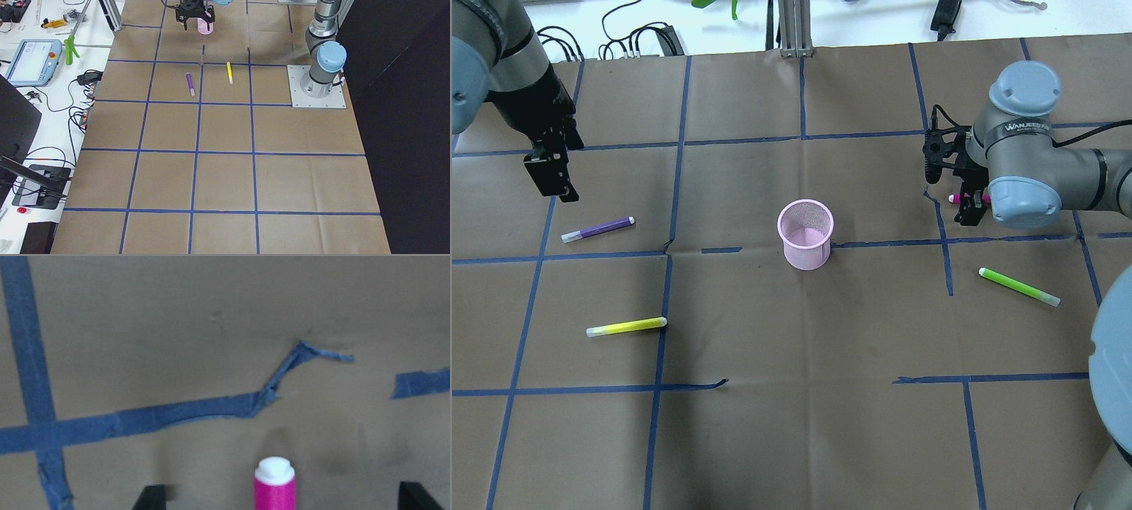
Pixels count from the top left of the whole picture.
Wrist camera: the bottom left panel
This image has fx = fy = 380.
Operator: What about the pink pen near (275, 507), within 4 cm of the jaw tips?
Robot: yes
